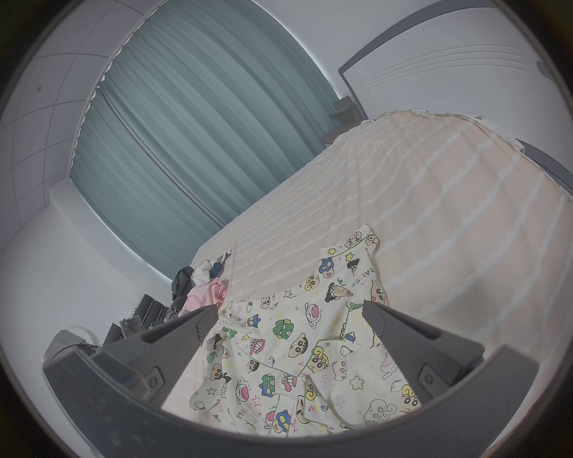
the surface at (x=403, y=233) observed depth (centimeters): 27.9
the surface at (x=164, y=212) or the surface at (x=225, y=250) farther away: surface at (x=164, y=212)
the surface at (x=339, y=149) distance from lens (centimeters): 69.5
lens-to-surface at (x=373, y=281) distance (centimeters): 24.2
